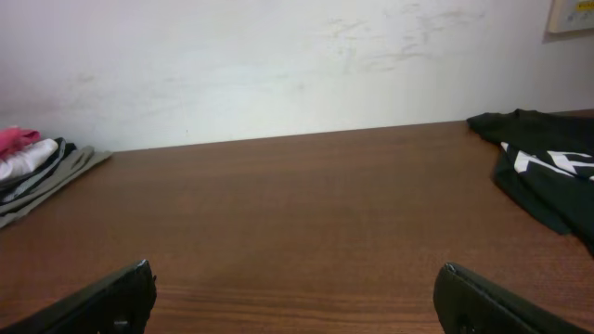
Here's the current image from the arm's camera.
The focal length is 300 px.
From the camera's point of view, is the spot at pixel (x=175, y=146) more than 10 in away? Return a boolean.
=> True
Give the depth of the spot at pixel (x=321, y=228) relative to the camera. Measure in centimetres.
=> 37.2 cm
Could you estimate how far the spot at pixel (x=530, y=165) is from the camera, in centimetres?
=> 40.8 cm
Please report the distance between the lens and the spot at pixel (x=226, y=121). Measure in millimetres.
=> 644 mm
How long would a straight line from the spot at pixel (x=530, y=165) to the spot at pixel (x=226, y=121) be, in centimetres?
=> 53.2 cm
